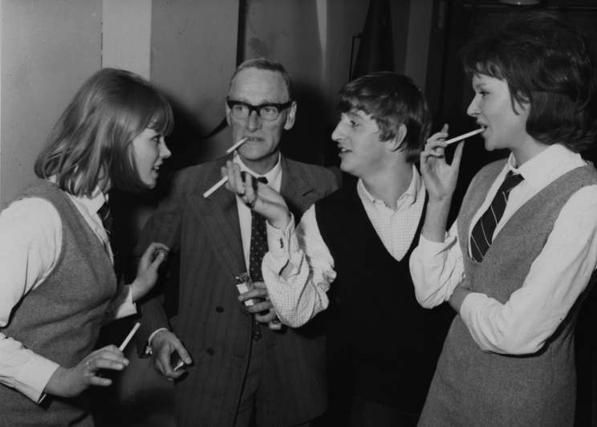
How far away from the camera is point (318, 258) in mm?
2223

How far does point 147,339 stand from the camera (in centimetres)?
224

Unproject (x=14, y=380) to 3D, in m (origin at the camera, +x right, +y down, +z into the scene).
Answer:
(-0.67, 0.40, 1.56)

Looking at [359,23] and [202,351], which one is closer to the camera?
[202,351]

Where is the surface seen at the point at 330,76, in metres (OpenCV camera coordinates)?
(0.22, -0.94, 4.53)

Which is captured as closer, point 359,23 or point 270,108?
point 270,108

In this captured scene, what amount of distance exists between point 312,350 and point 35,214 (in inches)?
44.5

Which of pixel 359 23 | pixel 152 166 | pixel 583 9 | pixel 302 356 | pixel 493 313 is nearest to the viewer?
pixel 493 313

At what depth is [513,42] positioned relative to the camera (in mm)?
1759

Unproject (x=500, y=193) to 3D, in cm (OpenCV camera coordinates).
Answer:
(57, -6, 188)

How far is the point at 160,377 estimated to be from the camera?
2887 mm

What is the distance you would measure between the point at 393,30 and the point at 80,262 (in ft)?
15.9

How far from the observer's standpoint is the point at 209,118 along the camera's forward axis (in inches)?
117

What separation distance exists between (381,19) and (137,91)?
348 cm

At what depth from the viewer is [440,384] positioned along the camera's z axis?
1898 mm

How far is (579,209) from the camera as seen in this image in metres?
1.58

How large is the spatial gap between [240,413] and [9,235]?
42.2 inches

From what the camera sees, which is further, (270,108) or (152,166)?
(270,108)

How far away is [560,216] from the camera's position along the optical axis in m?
1.59

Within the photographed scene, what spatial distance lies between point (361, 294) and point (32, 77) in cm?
125

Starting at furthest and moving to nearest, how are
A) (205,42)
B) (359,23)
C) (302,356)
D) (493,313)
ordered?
(359,23), (205,42), (302,356), (493,313)

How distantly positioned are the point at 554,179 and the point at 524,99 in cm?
23

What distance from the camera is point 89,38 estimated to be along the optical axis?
7.49 ft
